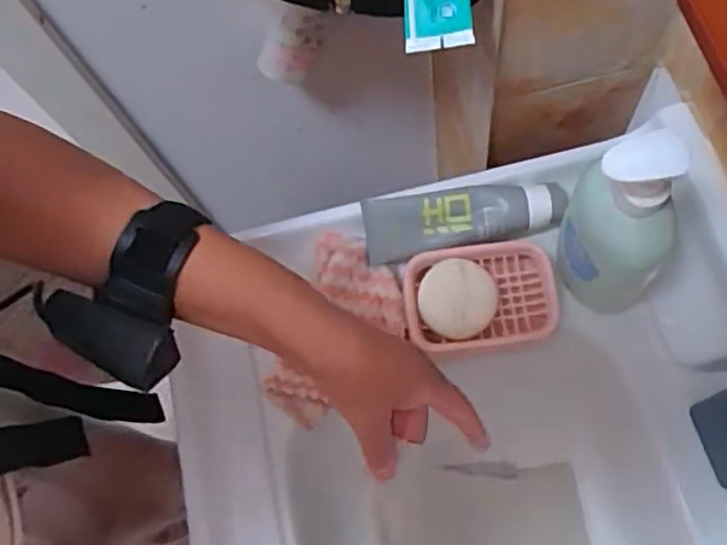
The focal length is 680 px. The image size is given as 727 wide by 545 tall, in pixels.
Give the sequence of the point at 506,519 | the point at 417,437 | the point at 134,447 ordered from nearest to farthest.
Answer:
the point at 417,437, the point at 506,519, the point at 134,447

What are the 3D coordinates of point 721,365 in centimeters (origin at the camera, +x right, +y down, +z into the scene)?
(28.9, 7.6, 52.2)

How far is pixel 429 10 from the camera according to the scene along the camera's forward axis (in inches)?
17.16

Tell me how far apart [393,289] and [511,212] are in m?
0.118

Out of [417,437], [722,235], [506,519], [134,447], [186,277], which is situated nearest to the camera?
[186,277]

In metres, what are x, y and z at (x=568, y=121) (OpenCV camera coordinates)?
(0.194, -0.144, 0.614)

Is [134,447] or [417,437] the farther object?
[134,447]

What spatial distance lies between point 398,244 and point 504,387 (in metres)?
0.157

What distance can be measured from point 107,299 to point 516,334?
0.296 m

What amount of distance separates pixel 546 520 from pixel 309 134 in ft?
1.839

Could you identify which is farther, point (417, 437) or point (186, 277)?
point (417, 437)

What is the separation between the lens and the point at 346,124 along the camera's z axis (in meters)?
0.911

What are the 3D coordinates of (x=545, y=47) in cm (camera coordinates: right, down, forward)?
(14.8, -18.4, 52.7)

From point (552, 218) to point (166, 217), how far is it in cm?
32.2

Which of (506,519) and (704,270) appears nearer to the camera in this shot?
(704,270)

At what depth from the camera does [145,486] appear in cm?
77.7

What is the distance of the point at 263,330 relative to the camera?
39.2 cm

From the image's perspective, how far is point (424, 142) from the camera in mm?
914

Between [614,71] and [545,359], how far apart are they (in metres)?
0.261

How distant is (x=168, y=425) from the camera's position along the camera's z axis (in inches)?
31.52

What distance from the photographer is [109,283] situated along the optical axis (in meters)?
0.400

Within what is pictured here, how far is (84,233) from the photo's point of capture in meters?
0.394

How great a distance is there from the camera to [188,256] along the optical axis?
15.33 inches
